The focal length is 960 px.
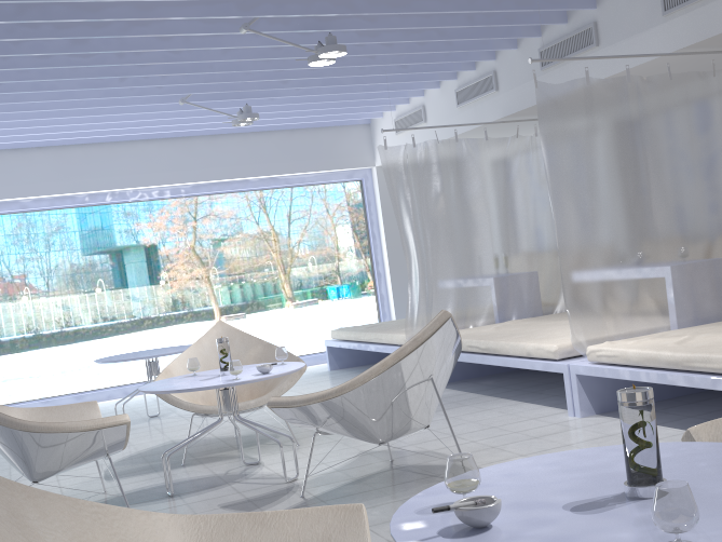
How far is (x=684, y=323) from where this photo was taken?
5.47 m

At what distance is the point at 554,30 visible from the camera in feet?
22.3

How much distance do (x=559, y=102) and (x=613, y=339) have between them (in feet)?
4.46

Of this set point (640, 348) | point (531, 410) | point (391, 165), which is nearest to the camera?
point (640, 348)

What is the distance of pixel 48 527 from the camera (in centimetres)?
179

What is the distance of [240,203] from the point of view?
1158 cm

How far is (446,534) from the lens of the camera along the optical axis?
5.14ft

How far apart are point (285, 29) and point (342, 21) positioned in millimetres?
378

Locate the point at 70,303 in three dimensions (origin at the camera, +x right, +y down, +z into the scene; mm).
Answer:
(-3237, 375, 10874)

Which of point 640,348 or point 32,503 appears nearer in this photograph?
point 32,503

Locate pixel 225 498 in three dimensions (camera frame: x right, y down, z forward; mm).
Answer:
(-632, 1057, 4441)

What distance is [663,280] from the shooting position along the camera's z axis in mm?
5498

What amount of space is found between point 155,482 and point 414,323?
2.82m

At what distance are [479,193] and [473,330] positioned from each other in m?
1.21

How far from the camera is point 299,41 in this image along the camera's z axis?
6.33 m

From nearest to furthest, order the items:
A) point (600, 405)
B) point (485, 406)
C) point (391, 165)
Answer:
point (600, 405), point (485, 406), point (391, 165)

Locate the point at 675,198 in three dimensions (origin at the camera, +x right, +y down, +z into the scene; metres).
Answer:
(1.83, -0.42, 5.51)

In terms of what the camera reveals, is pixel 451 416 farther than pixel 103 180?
No

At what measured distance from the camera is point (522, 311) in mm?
7656

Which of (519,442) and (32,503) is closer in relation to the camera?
(32,503)

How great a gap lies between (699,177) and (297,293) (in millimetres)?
6829

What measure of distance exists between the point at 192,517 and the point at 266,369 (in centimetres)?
248

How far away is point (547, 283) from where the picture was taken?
7742 millimetres
